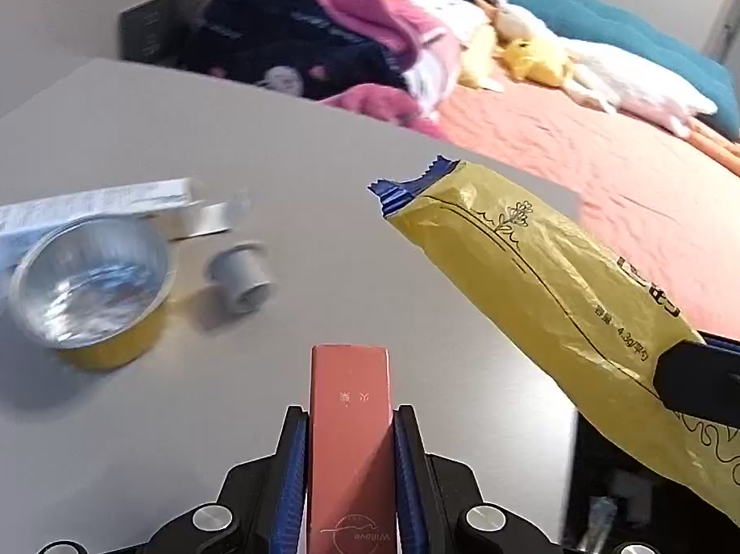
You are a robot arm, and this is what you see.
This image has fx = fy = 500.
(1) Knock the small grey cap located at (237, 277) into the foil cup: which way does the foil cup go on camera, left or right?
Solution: Left.
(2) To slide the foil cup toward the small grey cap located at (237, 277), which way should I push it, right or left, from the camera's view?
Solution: Right.
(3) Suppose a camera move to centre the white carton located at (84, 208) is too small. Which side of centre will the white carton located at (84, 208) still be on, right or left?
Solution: Left.
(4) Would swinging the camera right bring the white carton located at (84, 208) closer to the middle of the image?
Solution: No.
